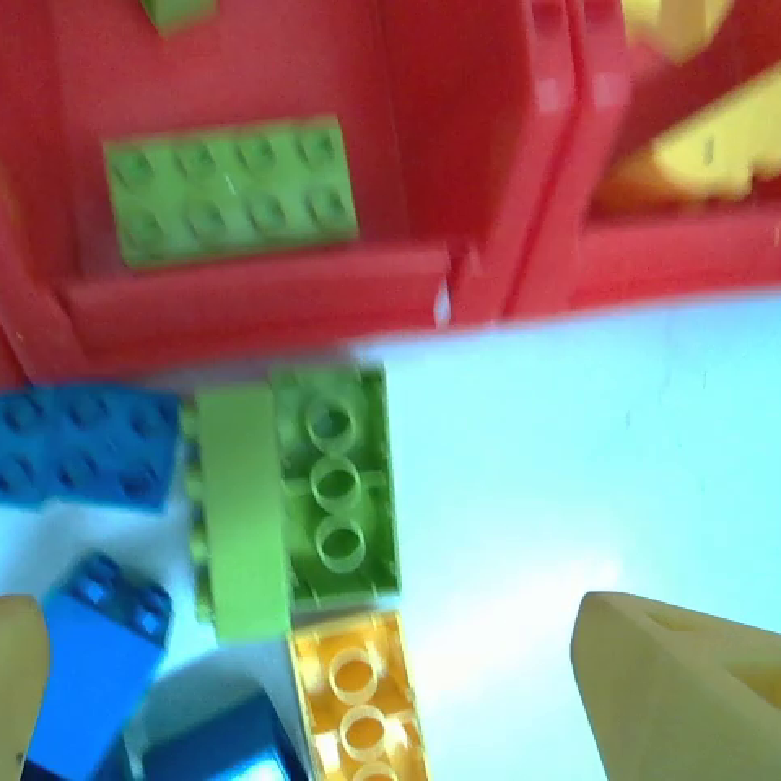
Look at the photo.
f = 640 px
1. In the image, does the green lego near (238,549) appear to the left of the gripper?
yes
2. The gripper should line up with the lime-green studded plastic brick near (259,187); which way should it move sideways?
left
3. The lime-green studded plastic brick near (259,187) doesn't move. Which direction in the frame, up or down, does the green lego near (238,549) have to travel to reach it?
up
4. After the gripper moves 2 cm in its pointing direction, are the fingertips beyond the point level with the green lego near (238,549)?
no
